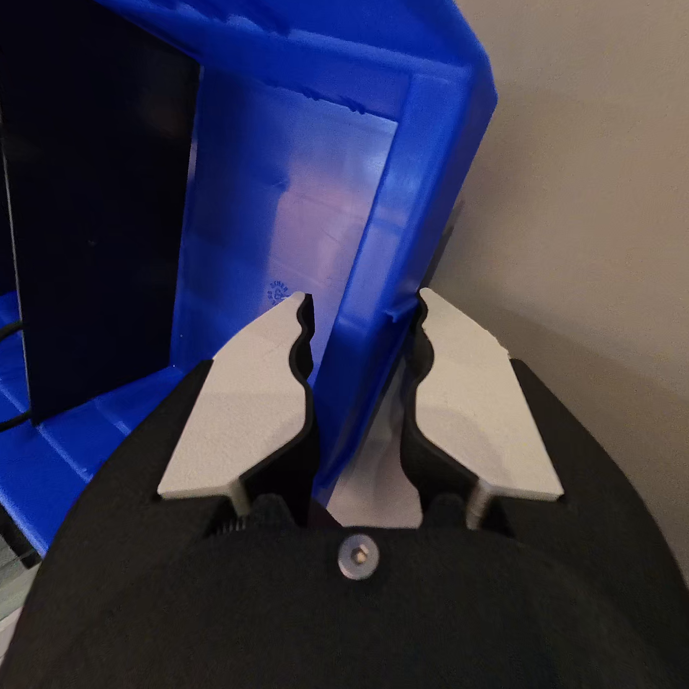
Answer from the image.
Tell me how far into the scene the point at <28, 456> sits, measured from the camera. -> 17.7 cm
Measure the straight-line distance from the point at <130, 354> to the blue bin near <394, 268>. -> 19.0 cm
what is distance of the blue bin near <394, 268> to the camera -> 9.2 cm
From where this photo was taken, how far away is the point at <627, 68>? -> 8.9 cm
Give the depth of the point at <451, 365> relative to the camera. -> 8.9 cm
